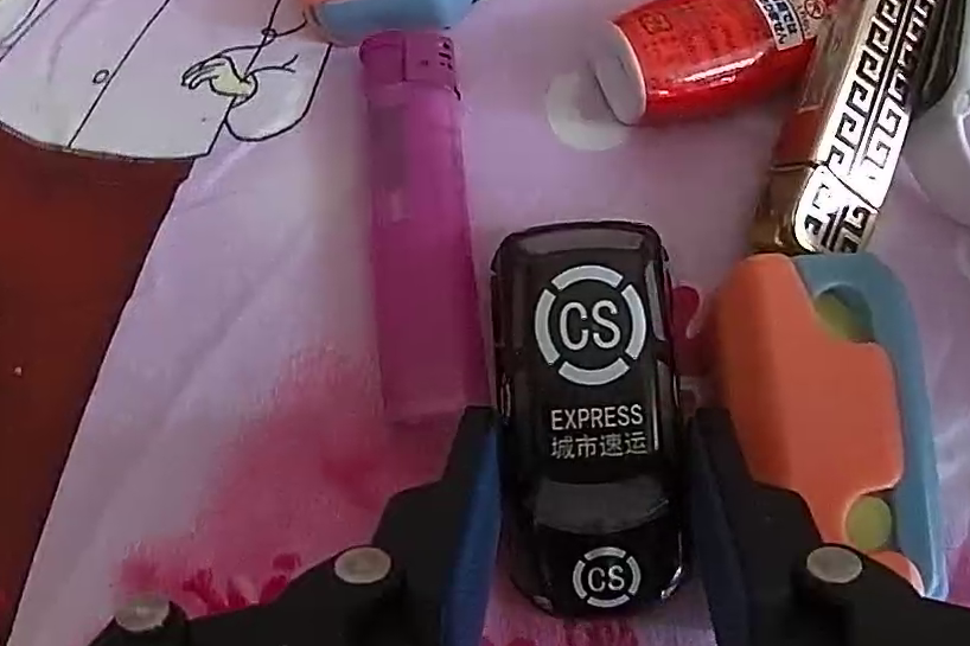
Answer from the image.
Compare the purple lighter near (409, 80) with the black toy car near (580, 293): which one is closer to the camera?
The black toy car

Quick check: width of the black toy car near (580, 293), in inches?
1.1 inches

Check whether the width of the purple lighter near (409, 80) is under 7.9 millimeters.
No

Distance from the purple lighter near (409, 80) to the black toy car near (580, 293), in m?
0.060 meters

